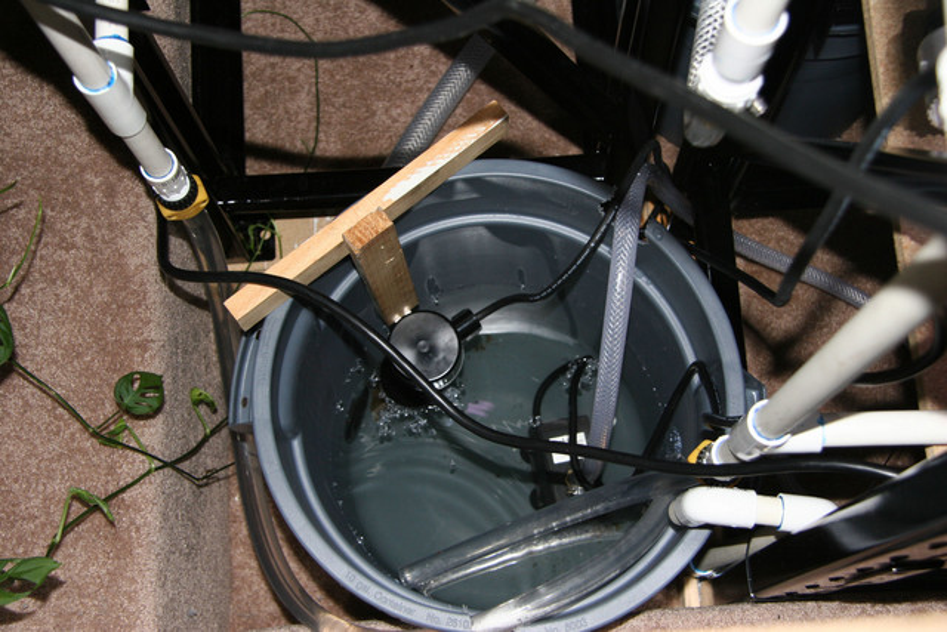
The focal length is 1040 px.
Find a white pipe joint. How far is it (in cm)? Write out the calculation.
Pixel: (746, 509)
Endpoints: (668, 508), (833, 509)
Apparent size = sqrt((833 - 668)^2 + (509 - 508)^2) = 165 px
Actual size: about 12.5 cm
Depth = focal length * actual size / apparent size = 1040 * 12.5 / 165 = 78.8 cm
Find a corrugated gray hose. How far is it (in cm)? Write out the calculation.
Pixel: (617, 316)
Endpoints: (594, 478), (641, 167)
Apparent size = sqrt((641 - 594)^2 + (478 - 167)^2) = 315 px
Actual size: about 27.1 cm
Depth = focal length * actual size / apparent size = 1040 * 27.1 / 315 = 89.5 cm
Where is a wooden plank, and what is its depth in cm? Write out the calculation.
Pixel: (370, 203)
Endpoints: (234, 316), (503, 111)
Apparent size = sqrt((503 - 234)^2 + (316 - 111)^2) = 338 px
Actual size: about 30.1 cm
Depth = focal length * actual size / apparent size = 1040 * 30.1 / 338 = 92.6 cm
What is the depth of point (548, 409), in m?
1.112
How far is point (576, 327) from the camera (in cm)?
110.5
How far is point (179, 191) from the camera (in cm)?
88.8
